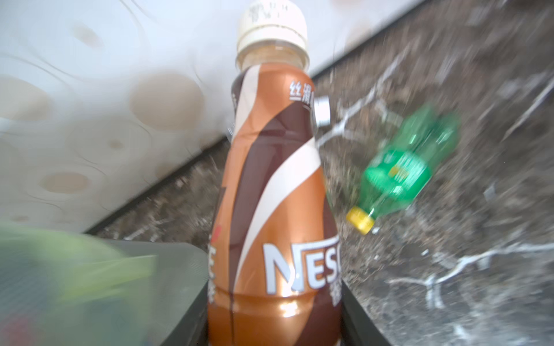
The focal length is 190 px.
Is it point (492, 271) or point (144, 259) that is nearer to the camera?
point (144, 259)

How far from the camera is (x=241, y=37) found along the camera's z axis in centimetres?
7.6

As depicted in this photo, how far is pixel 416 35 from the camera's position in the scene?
31.6 centimetres

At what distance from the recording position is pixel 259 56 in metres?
0.07

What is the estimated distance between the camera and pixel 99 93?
251 mm

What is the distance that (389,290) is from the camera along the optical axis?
0.775 ft

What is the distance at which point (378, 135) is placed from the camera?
0.29 metres

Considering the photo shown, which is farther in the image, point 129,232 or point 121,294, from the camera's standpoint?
point 129,232

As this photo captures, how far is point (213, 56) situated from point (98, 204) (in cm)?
36.9

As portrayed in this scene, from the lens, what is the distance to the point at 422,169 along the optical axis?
0.21 metres

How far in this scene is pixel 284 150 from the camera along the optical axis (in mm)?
64

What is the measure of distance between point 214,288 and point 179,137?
0.35 m

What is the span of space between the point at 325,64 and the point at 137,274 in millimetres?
402

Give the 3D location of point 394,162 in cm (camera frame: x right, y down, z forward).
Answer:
(13.4, -1.1, 21.8)

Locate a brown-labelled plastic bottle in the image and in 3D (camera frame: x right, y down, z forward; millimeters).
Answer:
[270, 192], at (-1, 6, 59)

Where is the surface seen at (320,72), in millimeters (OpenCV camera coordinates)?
(86, -177, 364)

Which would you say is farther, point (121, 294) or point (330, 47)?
point (330, 47)

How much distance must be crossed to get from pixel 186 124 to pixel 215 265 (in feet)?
1.11
